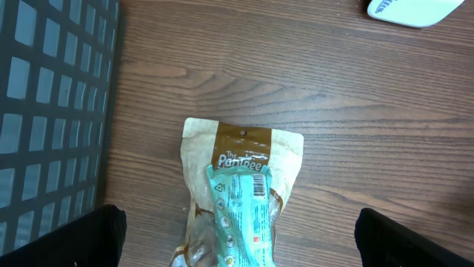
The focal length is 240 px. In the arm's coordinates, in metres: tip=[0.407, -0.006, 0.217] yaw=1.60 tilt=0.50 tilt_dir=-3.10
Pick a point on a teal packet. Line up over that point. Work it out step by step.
Teal packet: pixel (239, 184)
Going straight down, the gripper lands at: (237, 170)
Offset right in the picture ≈ 0.003 m
Offset up in the picture ≈ -0.015 m
Picture right, in the arm's axes = (cos(yaw), sin(yaw)) = (cos(1.60), sin(1.60)) = (-0.029, 1.000)
Picture up, in the arm's axes = (-sin(yaw), cos(yaw)) = (-1.000, -0.029)
Move = offset right × picture right + offset up × picture up = 0.003 × (-0.029, 1.000) + (-0.015) × (-1.000, -0.029) = (0.015, 0.003) m
Goal = tip + move = (0.407, -0.006) + (0.015, 0.003) = (0.422, -0.003) m
Length of the move = √(0.015² + 0.003²) = 0.015 m
Lined up to begin with (within 0.02 m)? 0.015 < 0.02, so yes
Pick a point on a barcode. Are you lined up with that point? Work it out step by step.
Barcode: pixel (259, 182)
Going straight down, the gripper lands at: (237, 170)
Offset right in the picture ≈ 0.025 m
Offset up in the picture ≈ -0.014 m
Picture right, in the arm's axes = (cos(yaw), sin(yaw)) = (cos(1.60), sin(1.60)) = (-0.029, 1.000)
Picture up, in the arm's axes = (-sin(yaw), cos(yaw)) = (-1.000, -0.029)
Move = offset right × picture right + offset up × picture up = 0.025 × (-0.029, 1.000) + (-0.014) × (-1.000, -0.029) = (0.013, 0.025) m
Goal = tip + move = (0.407, -0.006) + (0.013, 0.025) = (0.420, 0.019) m
Length of the move = √(0.013² + 0.025²) = 0.028 m
Lined up (within 0.02 m)? 0.028 ≥ 0.02, so no
